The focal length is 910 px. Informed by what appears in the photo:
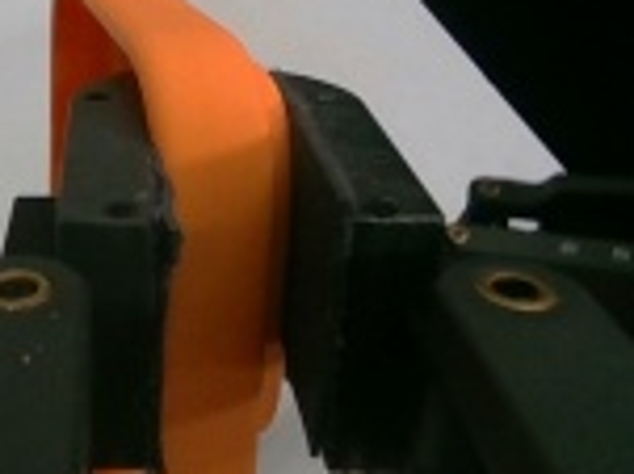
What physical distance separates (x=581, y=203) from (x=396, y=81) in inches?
9.10

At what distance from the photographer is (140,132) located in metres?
0.094

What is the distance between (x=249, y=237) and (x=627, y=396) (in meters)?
0.039

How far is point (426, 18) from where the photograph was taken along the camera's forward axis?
503mm

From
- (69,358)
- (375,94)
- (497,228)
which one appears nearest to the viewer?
(69,358)

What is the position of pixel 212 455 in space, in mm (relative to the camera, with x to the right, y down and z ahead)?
(-12, 24, 103)

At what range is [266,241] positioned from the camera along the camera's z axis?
0.096m

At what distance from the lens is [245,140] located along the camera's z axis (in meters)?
0.093

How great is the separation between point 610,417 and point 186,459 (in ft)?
0.164

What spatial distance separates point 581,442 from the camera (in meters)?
0.063

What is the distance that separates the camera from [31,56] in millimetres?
311

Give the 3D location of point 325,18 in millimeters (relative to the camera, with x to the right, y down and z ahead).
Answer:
(4, -105, 443)

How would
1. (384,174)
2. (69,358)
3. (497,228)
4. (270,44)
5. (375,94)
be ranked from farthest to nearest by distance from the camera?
1. (375,94)
2. (270,44)
3. (497,228)
4. (384,174)
5. (69,358)

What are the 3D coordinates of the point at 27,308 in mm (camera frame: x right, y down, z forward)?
(-22, 6, 69)

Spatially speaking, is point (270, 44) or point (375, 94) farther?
point (375, 94)

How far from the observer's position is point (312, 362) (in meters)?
0.090

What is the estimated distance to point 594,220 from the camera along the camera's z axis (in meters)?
0.233

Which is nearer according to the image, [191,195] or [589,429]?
[589,429]

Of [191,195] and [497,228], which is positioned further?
[497,228]

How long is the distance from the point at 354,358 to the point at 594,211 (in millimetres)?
160

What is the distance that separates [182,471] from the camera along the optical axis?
102 mm

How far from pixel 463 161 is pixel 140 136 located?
375 millimetres

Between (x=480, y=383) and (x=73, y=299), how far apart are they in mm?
31
